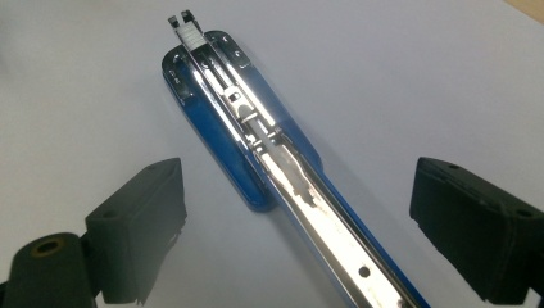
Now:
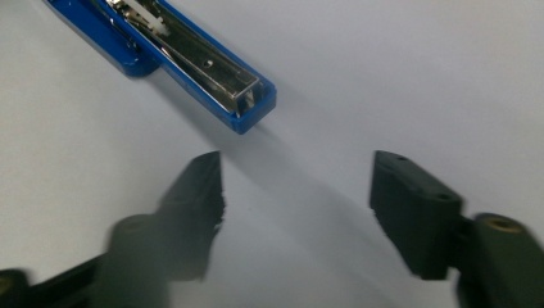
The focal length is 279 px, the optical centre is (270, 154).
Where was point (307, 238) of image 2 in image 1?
out of view
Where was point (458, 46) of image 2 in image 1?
out of view
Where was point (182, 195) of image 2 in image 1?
on the gripper
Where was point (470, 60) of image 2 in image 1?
out of view
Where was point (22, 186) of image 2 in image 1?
out of view
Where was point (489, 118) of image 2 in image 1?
out of view
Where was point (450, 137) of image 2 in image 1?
out of view
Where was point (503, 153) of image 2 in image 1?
out of view
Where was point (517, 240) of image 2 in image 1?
on the gripper
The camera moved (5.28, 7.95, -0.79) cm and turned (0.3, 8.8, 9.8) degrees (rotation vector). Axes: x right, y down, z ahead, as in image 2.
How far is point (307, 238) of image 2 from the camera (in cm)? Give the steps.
In image 1: out of view, so can't triangulate
Estimated depth ≈ 12.2 cm
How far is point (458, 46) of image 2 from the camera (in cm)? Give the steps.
In image 1: out of view, so can't triangulate
Estimated depth ≈ 16.3 cm
